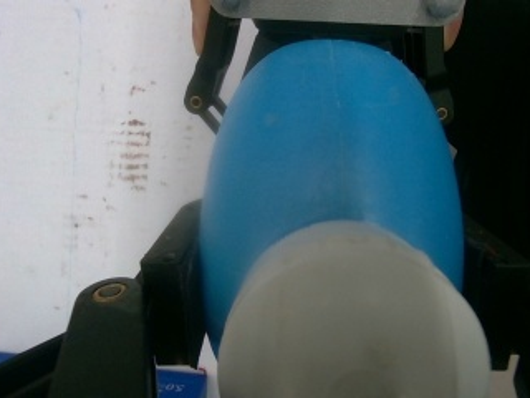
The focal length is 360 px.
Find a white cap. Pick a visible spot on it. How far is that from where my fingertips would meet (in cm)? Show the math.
Where the fingertips would meet: pixel (310, 223), depth ≈ 11.4 cm
White cap: pixel (353, 325), depth ≈ 5.1 cm
Forward = object depth − fingertip depth = 5.1 − 11.4 = -6.3 cm
Right of the fingertips ≈ 0.1 cm
Down from the fingertips ≈ 1.0 cm
Total distance = √(forward² + right² + down²) = √((-6.3)² + 0.1² + 1.0²) = 6.4 cm
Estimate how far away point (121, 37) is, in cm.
35.8
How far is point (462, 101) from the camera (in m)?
0.42
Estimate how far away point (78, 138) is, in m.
0.37
